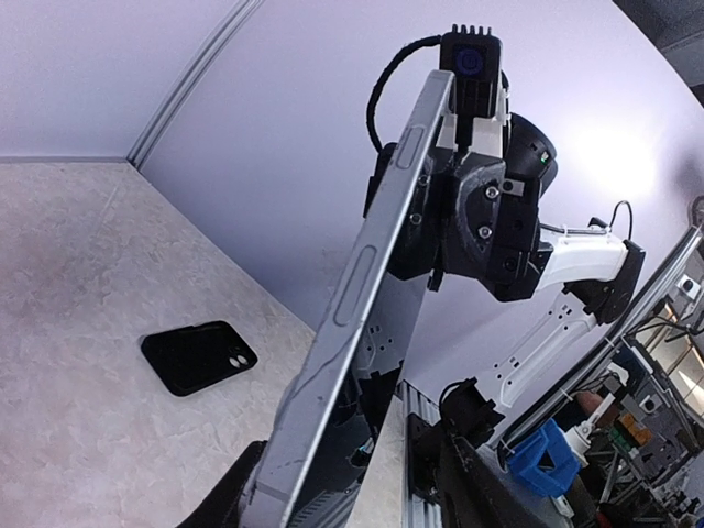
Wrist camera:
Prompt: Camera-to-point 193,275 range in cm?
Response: Looking through the camera, point 193,275 is about 54.3 cm away.

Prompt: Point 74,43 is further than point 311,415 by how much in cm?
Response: The camera's distance to point 74,43 is greater than its distance to point 311,415 by 31.7 cm.

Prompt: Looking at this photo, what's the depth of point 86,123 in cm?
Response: In this image, the depth of point 86,123 is roughly 52.6 cm.

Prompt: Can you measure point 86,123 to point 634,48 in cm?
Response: Going straight from point 86,123 to point 634,48 covers 106.1 cm.

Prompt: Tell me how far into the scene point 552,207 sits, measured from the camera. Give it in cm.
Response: Measured from the camera, point 552,207 is 66.7 cm away.

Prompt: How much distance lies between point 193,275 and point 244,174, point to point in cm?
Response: Between point 193,275 and point 244,174, the distance is 26.3 cm.

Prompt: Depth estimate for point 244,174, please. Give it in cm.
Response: From the viewpoint of this photo, point 244,174 is 72.1 cm away.

